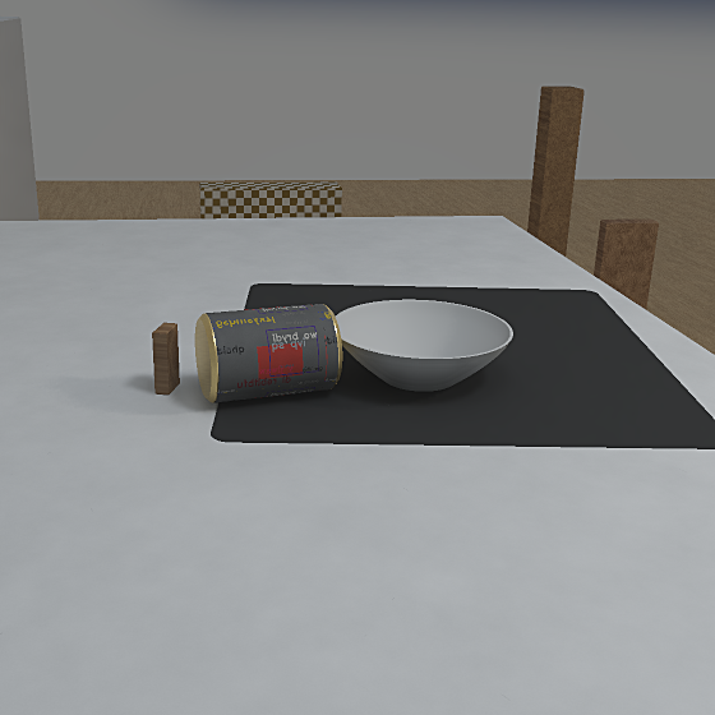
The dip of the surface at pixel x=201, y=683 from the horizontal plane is 0 deg.
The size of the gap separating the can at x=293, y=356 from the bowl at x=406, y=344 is 0.5 centimeters.
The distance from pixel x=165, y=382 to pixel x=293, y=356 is 11.5 centimeters.
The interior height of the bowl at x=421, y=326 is 4.3 centimeters.
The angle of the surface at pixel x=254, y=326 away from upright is 59 deg.
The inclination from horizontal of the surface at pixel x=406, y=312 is 54 deg.
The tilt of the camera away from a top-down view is 69 deg.
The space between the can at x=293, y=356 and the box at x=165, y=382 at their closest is 1.5 centimeters.
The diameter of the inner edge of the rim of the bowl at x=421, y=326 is 15.5 centimeters.
